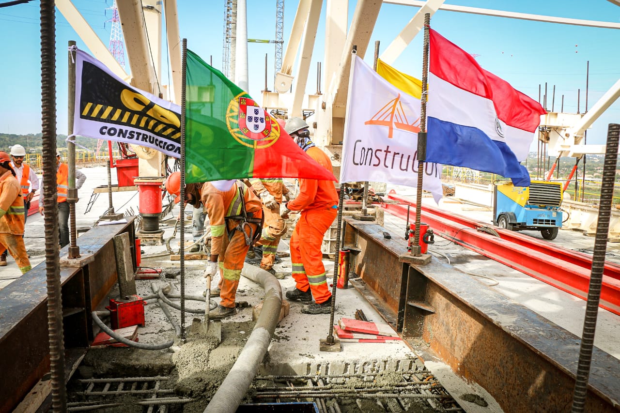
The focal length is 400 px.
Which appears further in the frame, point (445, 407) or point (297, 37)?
point (297, 37)

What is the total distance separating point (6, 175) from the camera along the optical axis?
600cm

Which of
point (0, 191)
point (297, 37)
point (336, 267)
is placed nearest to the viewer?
point (336, 267)

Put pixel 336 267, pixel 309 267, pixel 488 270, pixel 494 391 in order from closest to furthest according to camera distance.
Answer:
pixel 494 391, pixel 336 267, pixel 309 267, pixel 488 270

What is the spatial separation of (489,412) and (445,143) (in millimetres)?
2456

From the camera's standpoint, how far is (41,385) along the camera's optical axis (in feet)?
10.1

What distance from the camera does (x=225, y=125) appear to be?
3.83 m

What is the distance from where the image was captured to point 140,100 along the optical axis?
3.87 m

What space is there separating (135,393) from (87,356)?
0.75 meters

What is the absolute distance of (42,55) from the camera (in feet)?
4.58

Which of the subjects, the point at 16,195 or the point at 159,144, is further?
the point at 16,195

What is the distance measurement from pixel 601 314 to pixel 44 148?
6.89 meters

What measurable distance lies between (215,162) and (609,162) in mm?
3072

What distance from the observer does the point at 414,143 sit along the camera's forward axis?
4176 millimetres

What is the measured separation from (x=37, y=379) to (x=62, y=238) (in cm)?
542

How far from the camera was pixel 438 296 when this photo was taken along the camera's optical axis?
402cm

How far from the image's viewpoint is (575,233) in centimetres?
1239

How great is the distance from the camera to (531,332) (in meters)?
2.78

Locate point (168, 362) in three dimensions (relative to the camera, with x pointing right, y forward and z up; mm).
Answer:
(-1302, 3723, -1438)

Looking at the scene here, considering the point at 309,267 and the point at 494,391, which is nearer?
the point at 494,391

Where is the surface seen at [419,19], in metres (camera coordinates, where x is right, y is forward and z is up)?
(2.60, 9.62, 4.47)

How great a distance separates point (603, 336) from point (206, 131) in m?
5.33

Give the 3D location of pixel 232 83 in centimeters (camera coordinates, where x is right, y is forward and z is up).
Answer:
(-77, 402, 123)
